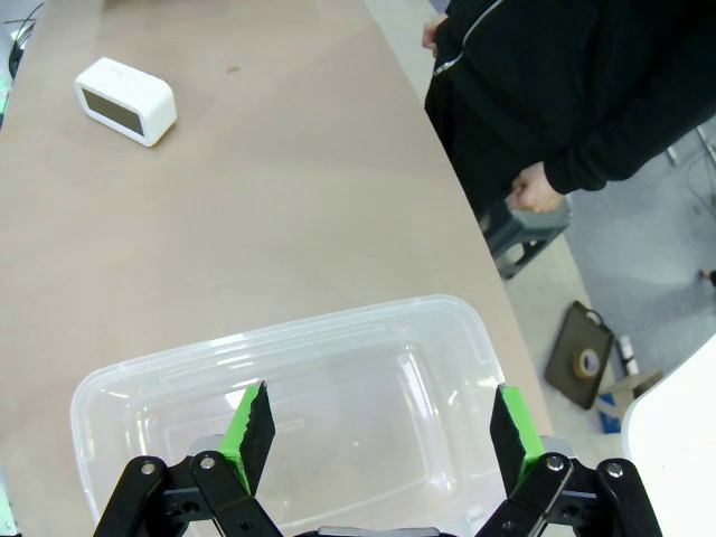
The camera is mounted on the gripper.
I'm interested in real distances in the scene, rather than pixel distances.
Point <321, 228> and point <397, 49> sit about 71 in from each other.
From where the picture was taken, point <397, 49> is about 72 in away.
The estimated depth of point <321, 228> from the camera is 17 in.
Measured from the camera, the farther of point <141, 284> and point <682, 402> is point <682, 402>.
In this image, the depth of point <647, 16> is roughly 13 in.
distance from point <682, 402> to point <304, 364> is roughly 23 in
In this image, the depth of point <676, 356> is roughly 66 in.
